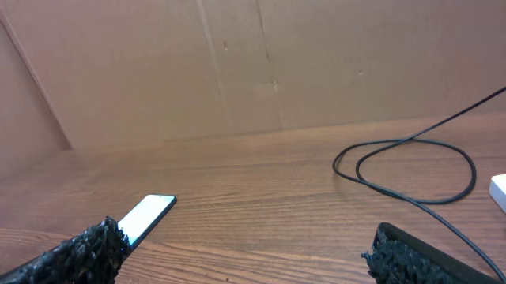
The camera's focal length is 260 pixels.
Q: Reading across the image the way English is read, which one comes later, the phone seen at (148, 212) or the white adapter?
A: the white adapter
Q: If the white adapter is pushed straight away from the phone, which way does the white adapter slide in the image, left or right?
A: right
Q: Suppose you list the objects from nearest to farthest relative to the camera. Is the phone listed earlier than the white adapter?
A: no
